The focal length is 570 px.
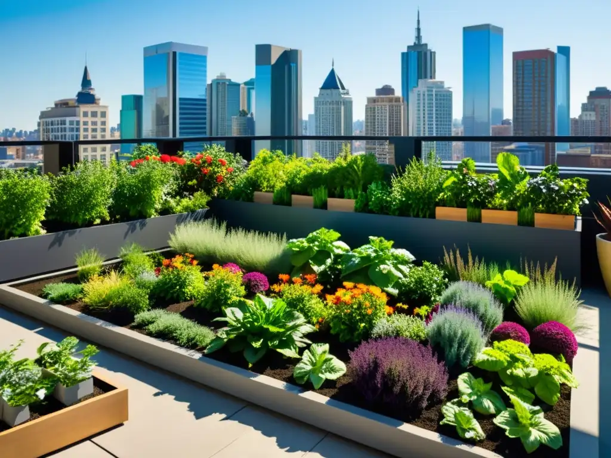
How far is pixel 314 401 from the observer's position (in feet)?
8.97

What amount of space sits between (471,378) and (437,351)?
16.3 inches

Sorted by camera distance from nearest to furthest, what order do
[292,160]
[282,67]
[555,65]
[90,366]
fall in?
[90,366], [292,160], [555,65], [282,67]

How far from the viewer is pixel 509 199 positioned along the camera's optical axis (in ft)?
16.8

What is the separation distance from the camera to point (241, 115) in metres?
36.3

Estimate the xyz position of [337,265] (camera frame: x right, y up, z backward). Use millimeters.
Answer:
(255, -293, -4543)

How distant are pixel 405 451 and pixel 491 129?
73.6ft

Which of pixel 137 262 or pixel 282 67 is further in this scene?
pixel 282 67

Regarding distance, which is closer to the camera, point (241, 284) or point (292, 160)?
point (241, 284)

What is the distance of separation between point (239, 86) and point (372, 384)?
40.0m

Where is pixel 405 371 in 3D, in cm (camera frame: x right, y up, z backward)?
(47, -67, -267)

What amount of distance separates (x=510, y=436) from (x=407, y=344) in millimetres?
772

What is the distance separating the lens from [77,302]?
438 centimetres

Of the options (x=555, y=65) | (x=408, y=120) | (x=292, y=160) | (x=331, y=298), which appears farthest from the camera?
(x=555, y=65)

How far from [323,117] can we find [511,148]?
21.5 ft

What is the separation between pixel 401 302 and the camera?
4113mm

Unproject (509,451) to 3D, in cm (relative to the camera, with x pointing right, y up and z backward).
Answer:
(83, -91, -233)

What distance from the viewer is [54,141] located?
6555 mm

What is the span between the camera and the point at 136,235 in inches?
239

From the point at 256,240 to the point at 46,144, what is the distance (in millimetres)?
3075

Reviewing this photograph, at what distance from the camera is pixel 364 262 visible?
166 inches

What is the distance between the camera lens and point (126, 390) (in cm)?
273
